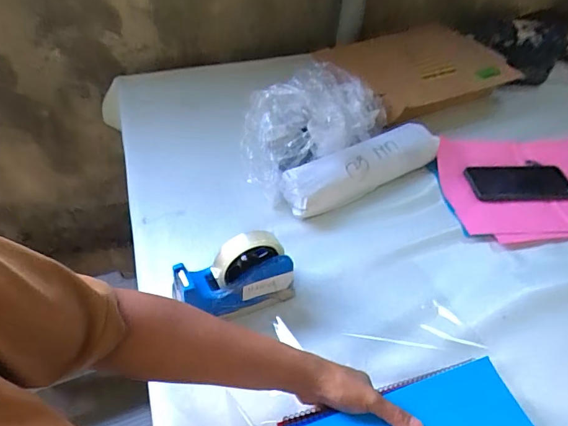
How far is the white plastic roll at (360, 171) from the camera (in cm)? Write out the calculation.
Opposite edges: (285, 200), (439, 139)
Real size ≈ 28.3 cm
Apparent size = √((439 − 285)² + (200 − 139)²) = 166 px
Focal length ≈ 410 px
Distance from the camera = focal length × real size ÷ apparent size = 410 × 28.3 ÷ 166 = 69.9 cm
